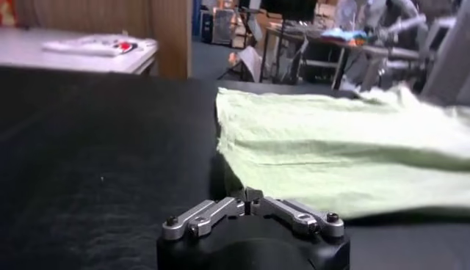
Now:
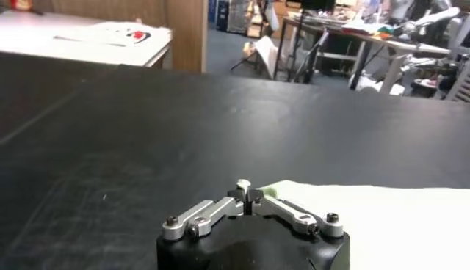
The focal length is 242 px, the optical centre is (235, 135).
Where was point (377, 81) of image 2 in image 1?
[356, 85]
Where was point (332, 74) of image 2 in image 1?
[315, 81]
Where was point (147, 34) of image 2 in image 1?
[134, 45]
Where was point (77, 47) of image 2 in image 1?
[66, 58]
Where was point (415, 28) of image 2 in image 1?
[388, 35]
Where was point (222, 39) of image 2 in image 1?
[207, 50]
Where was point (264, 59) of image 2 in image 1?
[249, 69]
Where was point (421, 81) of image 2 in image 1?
[397, 83]
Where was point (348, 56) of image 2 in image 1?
[329, 63]
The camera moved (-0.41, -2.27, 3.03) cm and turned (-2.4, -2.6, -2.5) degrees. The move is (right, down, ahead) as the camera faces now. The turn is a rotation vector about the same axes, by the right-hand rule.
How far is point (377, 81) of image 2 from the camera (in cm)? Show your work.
In image 1: (356, 85)
Lens distortion: small
With the camera's turn undone = (356, 85) rotated by (2.4, 2.6, 2.5) degrees = (374, 79)
Shift in x = 374 − 377 = -3 px, too small to triangulate
Depth by eye ≈ 262.4 cm
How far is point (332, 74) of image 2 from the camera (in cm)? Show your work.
In image 1: (315, 81)
Lens distortion: small
With the camera's turn undone = (315, 81) rotated by (2.4, 2.6, 2.5) degrees = (331, 73)
Shift in x = 331 − 332 = -1 px, too small to triangulate
Depth by eye ≈ 364.8 cm
